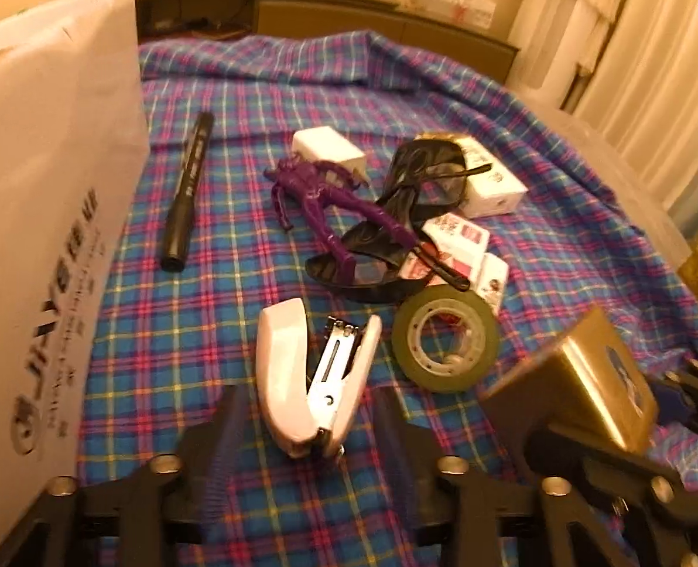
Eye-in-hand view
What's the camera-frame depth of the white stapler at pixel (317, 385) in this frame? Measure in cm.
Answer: Roughly 11.5cm
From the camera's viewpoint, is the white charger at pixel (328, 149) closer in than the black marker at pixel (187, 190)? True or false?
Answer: False
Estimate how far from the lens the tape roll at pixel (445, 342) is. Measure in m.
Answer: Roughly 0.168m
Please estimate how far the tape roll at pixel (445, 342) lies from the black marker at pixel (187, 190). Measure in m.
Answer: Roughly 0.154m
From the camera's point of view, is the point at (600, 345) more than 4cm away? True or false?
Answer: True
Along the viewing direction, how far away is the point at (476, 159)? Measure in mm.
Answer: Roughly 239mm
